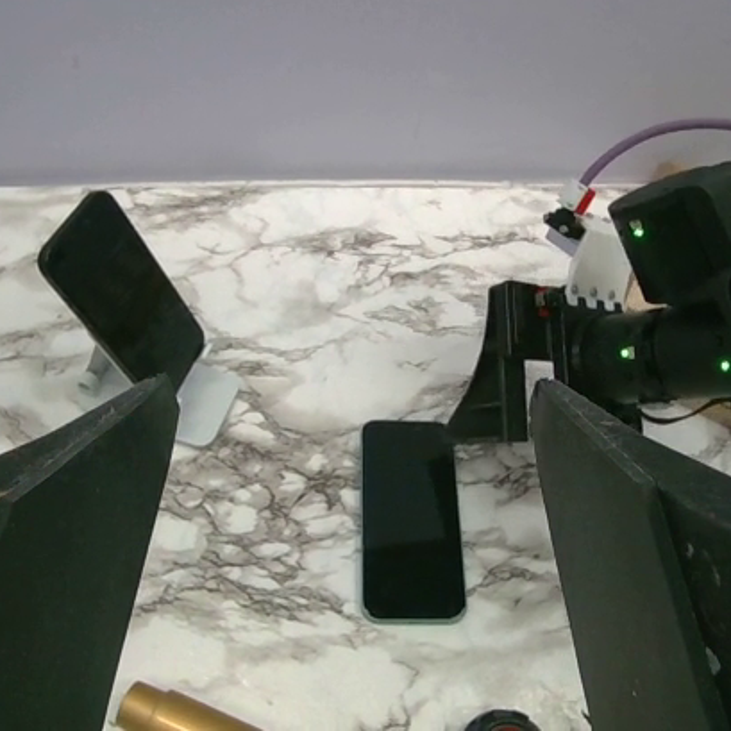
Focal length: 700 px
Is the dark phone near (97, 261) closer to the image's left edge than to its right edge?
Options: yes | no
yes
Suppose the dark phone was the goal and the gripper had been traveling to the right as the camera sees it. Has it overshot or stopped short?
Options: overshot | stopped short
overshot
